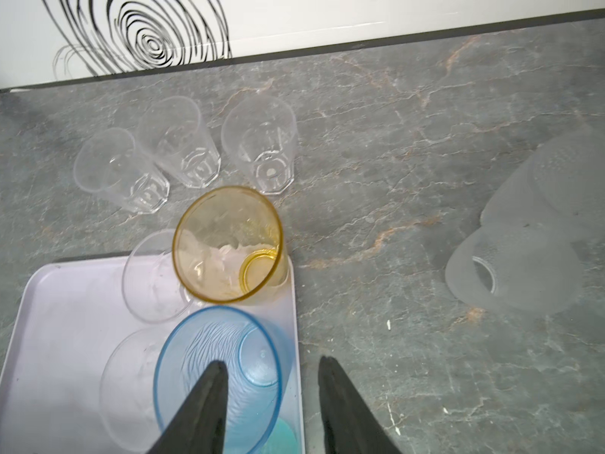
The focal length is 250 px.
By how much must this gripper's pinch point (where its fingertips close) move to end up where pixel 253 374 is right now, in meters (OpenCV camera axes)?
(-0.041, 0.100, 0.178)

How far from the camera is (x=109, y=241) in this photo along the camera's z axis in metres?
0.34

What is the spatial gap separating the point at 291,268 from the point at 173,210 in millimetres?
194

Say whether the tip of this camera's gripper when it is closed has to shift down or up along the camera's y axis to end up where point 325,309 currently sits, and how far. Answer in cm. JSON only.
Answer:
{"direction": "down", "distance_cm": 3.8}

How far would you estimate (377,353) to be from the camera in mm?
279

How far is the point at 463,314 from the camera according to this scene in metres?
0.29

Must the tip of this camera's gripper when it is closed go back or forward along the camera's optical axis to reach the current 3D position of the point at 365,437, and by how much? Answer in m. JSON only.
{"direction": "back", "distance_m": 0.032}

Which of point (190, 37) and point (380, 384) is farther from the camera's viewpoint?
point (190, 37)

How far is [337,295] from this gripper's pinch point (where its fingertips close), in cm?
21.3

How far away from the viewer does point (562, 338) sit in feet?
0.91

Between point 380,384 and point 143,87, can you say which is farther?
point 143,87

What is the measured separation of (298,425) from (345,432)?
0.778 ft

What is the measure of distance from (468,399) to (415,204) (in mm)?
190

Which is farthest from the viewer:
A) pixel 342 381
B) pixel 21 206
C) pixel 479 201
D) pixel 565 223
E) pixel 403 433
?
pixel 21 206

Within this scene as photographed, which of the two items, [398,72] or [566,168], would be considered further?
[398,72]

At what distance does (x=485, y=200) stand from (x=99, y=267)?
1.649 feet

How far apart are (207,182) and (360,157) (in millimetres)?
218

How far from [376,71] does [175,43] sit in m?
0.36

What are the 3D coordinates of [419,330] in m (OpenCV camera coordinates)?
(0.119, 0.101, 0.284)

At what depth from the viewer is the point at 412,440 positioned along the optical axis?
0.836ft

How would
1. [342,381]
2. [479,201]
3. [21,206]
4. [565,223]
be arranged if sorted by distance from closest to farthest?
[342,381]
[565,223]
[479,201]
[21,206]

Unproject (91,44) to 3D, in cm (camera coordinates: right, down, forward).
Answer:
(-40.3, -32.7, 43.4)

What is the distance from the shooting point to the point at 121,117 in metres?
0.41

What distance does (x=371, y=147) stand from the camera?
0.36 metres

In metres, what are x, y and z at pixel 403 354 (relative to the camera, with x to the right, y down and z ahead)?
(0.101, 0.123, 0.277)

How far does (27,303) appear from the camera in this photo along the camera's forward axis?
30.8 centimetres

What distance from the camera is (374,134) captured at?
1.190ft
